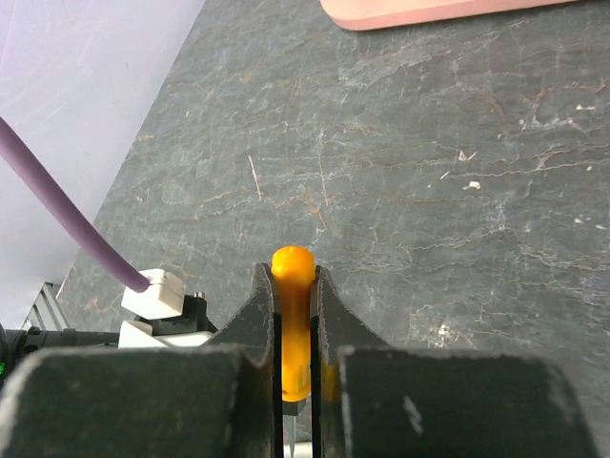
[request] distance from camera to the point at x=581, y=172 (metres)?
[reply] It's 0.215 m away.
[request] Is the point at x=536, y=330 further away from the camera than the point at x=209, y=136? Return a boolean.
[reply] False
[request] which one is more distant the point at x=366, y=320 or the point at x=261, y=46
[reply] The point at x=261, y=46 is further away.
